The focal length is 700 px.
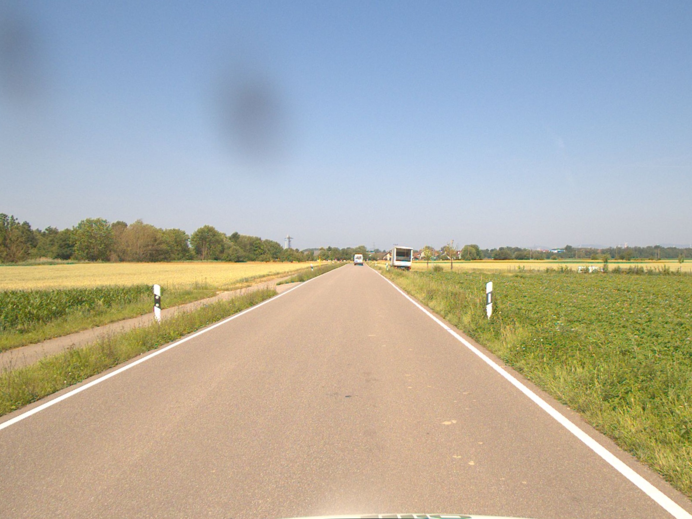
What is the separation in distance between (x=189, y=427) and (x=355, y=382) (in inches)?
105

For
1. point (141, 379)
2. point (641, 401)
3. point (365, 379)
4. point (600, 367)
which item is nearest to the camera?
point (641, 401)

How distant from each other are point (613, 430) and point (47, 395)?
6.43m

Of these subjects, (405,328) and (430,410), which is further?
(405,328)

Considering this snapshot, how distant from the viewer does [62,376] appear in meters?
9.39

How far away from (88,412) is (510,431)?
440 centimetres

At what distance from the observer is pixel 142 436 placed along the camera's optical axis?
639 cm

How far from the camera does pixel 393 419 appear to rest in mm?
6699

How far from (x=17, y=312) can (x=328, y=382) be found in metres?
13.6

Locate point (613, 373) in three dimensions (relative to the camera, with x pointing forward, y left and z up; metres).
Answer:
(7.45, -2.90, -1.18)

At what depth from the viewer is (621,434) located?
6.03 m

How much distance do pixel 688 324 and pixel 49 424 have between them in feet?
49.8

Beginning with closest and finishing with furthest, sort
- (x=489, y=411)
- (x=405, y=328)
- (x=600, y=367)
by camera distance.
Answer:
(x=489, y=411) → (x=600, y=367) → (x=405, y=328)

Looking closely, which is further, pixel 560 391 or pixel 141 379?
pixel 141 379

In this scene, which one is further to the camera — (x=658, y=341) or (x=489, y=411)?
(x=658, y=341)

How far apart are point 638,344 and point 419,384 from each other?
585cm

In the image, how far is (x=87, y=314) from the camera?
23099 millimetres

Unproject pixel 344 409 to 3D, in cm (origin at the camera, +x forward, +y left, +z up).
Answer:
(707, 2, -145)

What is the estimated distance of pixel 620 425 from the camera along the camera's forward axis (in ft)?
20.1

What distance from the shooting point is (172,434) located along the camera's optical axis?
6480 mm

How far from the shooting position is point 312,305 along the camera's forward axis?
76.2ft

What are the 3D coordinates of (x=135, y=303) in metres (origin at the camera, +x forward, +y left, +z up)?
(27.97, 8.28, -1.66)

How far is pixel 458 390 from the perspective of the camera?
8139 mm
